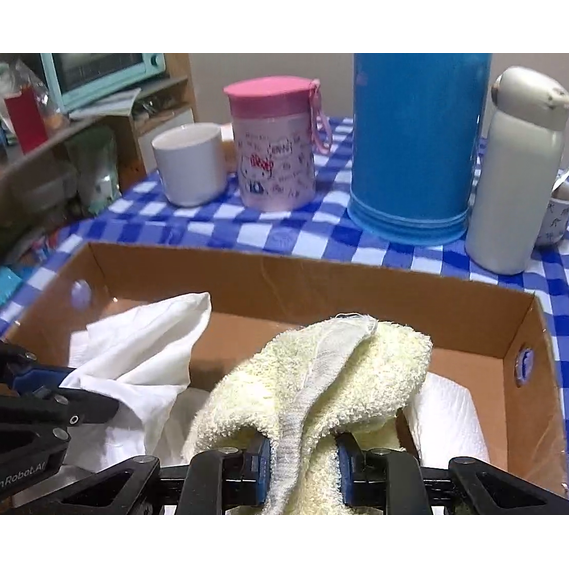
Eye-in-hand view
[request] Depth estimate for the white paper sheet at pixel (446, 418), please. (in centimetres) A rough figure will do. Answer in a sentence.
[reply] Its depth is about 18 cm.
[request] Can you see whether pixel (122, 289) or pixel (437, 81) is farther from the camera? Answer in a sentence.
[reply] Pixel (122, 289) is farther.
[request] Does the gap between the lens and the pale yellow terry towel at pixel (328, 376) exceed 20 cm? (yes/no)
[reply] no
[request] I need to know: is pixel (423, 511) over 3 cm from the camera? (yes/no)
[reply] yes
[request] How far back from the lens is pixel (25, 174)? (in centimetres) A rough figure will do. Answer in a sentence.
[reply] Pixel (25, 174) sits about 90 cm away.
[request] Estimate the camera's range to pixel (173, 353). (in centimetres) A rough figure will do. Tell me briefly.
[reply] About 19 cm.
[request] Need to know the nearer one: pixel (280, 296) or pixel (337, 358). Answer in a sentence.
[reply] Pixel (337, 358) is the nearer one.
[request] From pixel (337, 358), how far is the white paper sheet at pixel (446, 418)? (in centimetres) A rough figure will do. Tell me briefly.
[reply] About 10 cm apart.
